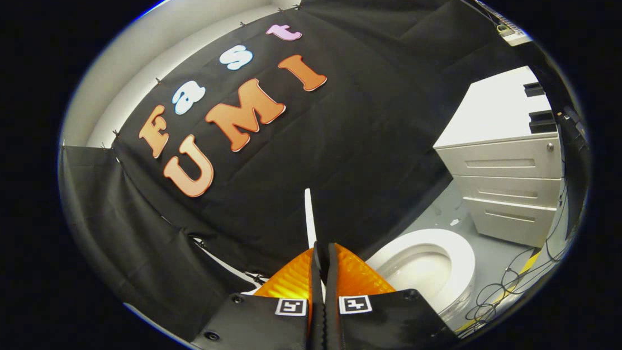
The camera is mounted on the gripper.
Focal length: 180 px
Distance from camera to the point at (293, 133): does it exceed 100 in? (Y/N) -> N.
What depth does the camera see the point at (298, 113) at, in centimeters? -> About 102.8 cm.
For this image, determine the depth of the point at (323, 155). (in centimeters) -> About 109.4 cm.
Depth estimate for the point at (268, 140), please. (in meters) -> About 1.025 m.
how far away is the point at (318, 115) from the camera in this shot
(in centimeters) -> About 105.1 cm.
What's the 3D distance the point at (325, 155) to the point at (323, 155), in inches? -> About 0.4 in.
